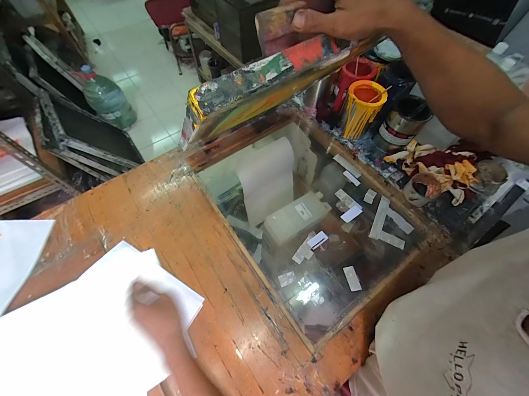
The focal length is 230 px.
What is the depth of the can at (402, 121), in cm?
70.6
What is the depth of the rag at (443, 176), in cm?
70.1
